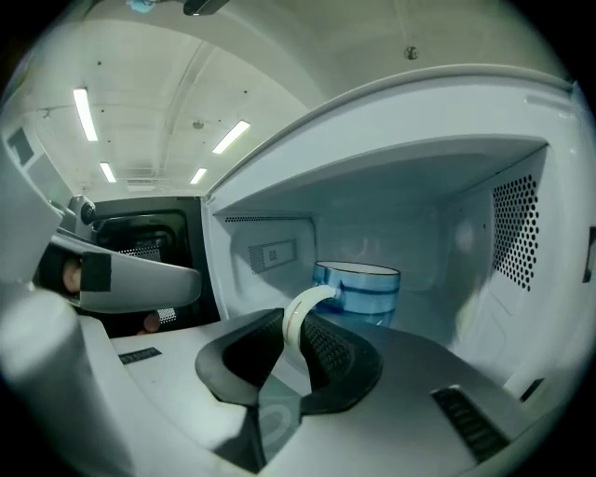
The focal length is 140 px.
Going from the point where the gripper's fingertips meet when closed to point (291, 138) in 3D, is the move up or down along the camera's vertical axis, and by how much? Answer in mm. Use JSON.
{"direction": "up", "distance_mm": 108}

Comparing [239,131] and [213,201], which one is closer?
[213,201]

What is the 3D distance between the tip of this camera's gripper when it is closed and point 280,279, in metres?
0.204

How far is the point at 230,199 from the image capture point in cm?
13.3

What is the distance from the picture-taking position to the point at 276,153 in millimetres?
79

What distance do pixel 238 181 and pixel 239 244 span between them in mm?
126

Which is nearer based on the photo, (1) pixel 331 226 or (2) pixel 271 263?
(2) pixel 271 263

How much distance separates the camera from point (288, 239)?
12.73 inches

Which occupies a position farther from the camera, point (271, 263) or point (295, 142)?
point (271, 263)

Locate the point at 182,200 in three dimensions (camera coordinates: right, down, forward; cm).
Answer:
(-15.2, -4.8, 15.1)

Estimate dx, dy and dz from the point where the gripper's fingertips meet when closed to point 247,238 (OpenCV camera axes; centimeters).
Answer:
(-7.8, -5.0, 12.3)

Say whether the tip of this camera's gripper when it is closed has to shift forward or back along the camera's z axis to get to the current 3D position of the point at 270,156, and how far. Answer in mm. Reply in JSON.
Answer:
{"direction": "back", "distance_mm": 24}

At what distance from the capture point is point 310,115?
54 mm

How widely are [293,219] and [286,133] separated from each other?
0.257m

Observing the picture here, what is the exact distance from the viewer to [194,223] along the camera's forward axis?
166mm

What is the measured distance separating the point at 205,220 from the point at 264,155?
13.6 centimetres

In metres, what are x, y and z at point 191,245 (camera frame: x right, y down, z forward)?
(-0.144, 0.011, 0.164)

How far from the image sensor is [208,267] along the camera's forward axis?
0.182 metres

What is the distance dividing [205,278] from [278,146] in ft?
0.648

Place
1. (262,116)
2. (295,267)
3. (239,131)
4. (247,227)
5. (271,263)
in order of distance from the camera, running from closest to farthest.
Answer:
(247,227)
(271,263)
(295,267)
(239,131)
(262,116)

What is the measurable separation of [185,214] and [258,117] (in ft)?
11.998

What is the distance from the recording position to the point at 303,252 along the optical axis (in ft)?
1.198

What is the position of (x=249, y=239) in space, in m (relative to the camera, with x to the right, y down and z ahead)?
(-0.084, 0.005, 0.234)

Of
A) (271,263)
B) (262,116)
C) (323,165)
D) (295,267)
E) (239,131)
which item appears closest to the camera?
(323,165)

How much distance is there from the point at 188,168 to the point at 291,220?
5.613 meters

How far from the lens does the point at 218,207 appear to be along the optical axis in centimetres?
15.7

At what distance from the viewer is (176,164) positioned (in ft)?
11.168
